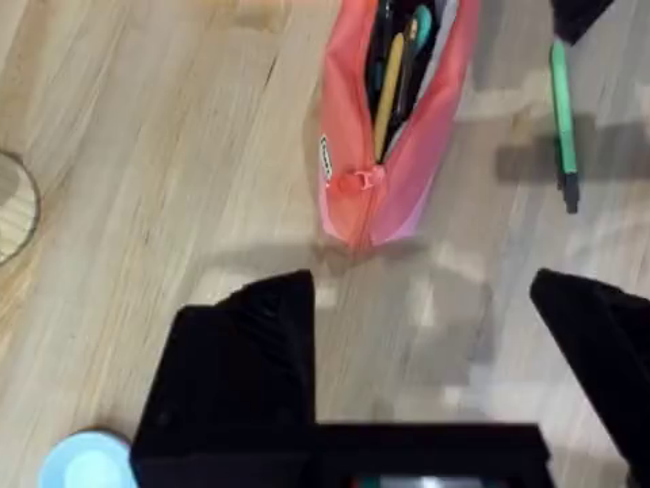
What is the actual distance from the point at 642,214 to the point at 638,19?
16.6cm

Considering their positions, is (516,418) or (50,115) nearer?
(516,418)

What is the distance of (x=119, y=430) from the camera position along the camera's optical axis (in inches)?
15.56

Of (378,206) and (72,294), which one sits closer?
(378,206)

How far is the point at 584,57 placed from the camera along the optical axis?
0.423m

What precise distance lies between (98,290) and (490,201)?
0.335 metres

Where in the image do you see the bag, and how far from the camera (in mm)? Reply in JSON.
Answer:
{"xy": [386, 122], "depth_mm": 376}

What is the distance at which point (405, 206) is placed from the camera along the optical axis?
0.365 m

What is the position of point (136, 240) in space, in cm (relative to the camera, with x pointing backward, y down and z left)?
(-41.1, -0.3, 15.9)

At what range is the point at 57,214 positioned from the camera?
0.414 m

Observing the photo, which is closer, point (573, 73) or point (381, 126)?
point (381, 126)

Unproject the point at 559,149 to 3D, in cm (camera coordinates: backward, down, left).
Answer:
(-41.0, -7.7, -19.2)

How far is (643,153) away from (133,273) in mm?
434

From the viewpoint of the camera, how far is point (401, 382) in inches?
15.63

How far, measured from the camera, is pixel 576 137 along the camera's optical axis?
0.416m

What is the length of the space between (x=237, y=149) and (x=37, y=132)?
0.176 meters

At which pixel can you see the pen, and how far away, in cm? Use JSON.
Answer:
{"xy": [562, 115], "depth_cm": 41.1}

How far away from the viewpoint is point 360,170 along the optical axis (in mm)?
326

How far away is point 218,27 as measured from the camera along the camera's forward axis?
0.429 metres
